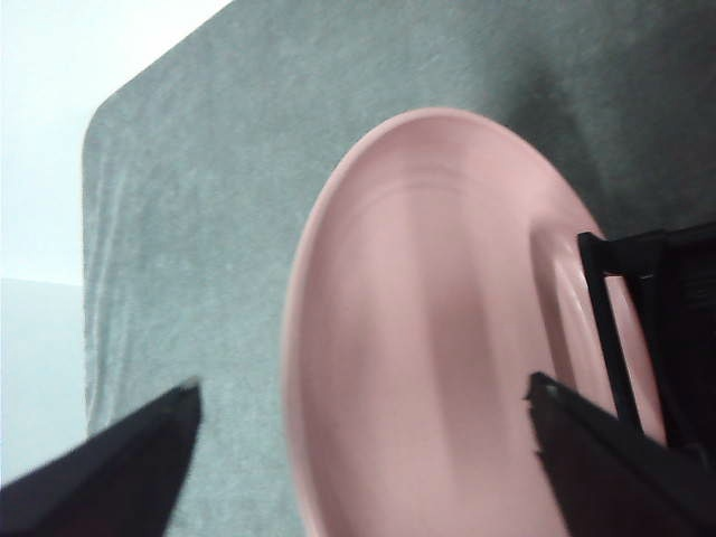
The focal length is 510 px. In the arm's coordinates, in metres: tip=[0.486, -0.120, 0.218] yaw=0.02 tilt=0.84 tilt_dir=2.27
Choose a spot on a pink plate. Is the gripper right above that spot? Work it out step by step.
Pink plate: at (448, 337)
Spot straight below the gripper: (518, 397)
Error right in the image ≈ -0.016 m
Error up in the image ≈ 0.023 m
Image right, in the arm's axes = (cos(yaw), sin(yaw)) = (cos(0.02), sin(0.02)) = (1.000, 0.020)
Image up, in the arm's axes = (-sin(yaw), cos(yaw)) = (-0.020, 1.000)
Move = error right × image right + error up × image up = -0.016 × (1.000, 0.020) + 0.023 × (-0.020, 1.000) = (-0.016, 0.023) m
Target = tip + move = (0.486, -0.120) + (-0.016, 0.023) = (0.470, -0.097) m
Distance to move = √((-0.016)² + 0.023²) = 0.028 m
Lined up (within 0.02 m)? 0.028 ≥ 0.02, so no
